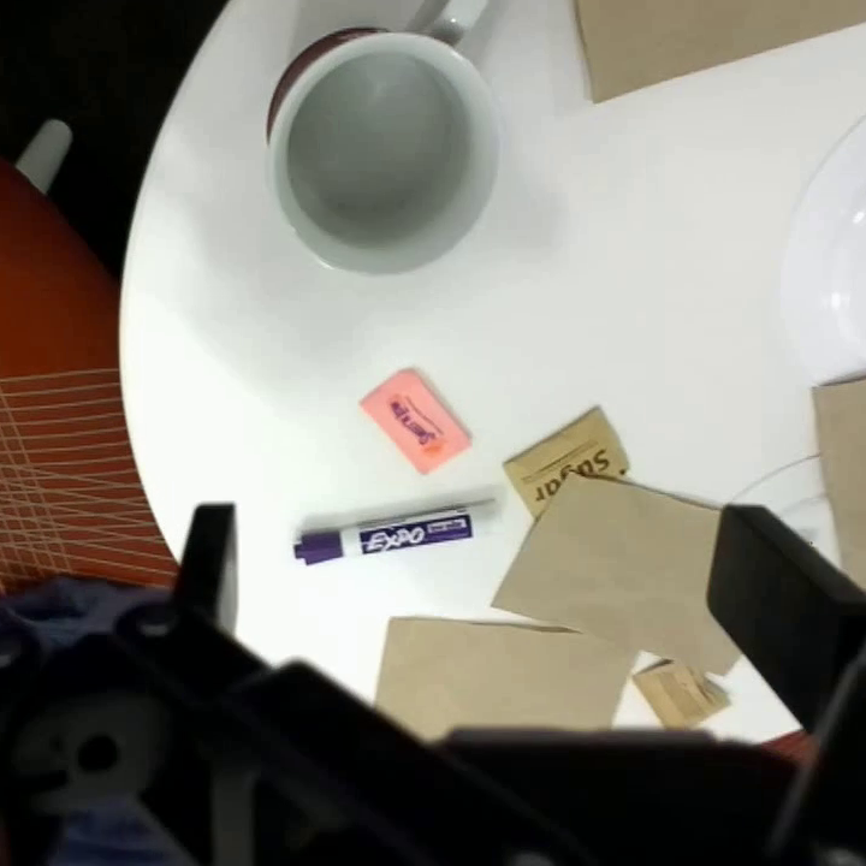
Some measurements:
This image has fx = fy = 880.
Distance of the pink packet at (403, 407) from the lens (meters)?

0.482m

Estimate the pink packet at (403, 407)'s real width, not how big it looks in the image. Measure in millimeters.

33mm

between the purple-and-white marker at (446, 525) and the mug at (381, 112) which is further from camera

the purple-and-white marker

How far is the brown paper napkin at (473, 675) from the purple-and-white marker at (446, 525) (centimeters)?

12.9cm

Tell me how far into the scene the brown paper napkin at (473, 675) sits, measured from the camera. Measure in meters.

0.579m

